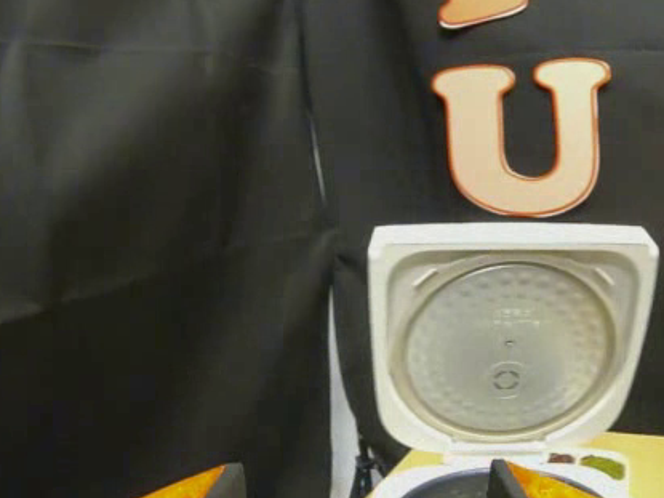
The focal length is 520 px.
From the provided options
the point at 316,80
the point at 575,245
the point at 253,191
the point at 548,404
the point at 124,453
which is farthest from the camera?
the point at 316,80

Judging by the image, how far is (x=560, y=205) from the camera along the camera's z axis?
2.680 ft

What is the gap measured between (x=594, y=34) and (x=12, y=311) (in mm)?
1002

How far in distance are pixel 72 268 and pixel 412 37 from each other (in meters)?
0.783

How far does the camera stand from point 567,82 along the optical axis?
76.9 centimetres

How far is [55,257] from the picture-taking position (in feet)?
1.951

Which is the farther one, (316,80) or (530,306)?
(316,80)

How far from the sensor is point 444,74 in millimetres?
908

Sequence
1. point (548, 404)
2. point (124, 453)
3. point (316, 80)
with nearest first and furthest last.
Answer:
point (548, 404)
point (124, 453)
point (316, 80)

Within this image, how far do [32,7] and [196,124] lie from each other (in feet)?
1.167

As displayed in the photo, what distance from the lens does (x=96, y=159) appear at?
64.4 cm

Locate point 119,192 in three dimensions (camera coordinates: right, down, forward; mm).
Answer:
(-304, -91, 683)

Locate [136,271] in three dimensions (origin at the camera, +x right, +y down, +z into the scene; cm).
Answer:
(-28.8, 3.6, 71.5)

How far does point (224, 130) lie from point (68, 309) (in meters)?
0.443

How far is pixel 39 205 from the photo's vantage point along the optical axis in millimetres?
572

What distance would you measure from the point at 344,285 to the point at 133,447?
598 millimetres

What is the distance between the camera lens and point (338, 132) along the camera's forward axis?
1.062 metres

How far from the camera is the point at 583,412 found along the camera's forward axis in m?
0.390

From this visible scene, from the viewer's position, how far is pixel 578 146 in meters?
0.780

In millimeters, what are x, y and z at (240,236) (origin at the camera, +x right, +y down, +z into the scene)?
(-164, -26, 906)

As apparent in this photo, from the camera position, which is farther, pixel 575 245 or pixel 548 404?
pixel 548 404

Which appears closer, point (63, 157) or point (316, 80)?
point (63, 157)

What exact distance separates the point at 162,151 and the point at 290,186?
33.6 cm
